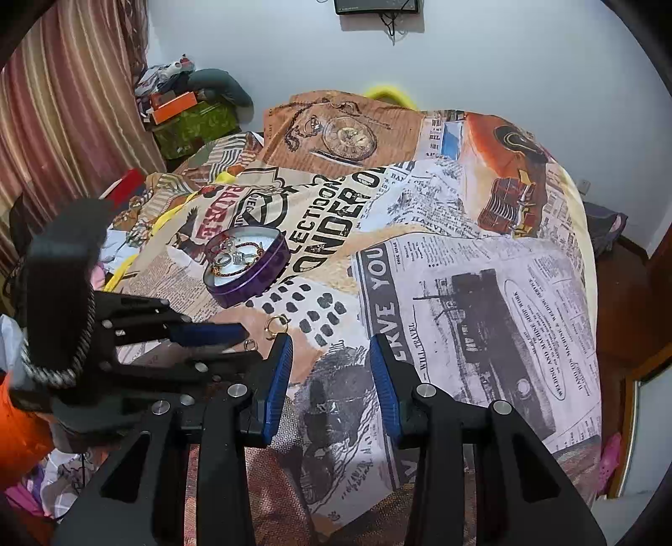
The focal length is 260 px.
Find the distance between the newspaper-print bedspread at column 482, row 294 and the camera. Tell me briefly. 21.2 cm, roughly.
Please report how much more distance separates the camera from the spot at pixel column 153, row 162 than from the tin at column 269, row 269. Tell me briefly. About 116.3 cm.
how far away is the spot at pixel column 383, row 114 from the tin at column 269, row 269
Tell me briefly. Approximately 59.3 cm.
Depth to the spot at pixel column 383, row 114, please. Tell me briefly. That's 60.2 cm.
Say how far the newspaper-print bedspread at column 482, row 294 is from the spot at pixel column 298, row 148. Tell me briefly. Estimated: 48.9 cm.
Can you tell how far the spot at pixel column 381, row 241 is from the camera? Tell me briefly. The depth is 25.3 cm.
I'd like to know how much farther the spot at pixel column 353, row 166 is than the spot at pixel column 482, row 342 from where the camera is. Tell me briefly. by 34.2 cm
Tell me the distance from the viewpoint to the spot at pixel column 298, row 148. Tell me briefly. I'd estimate 53.0 cm.
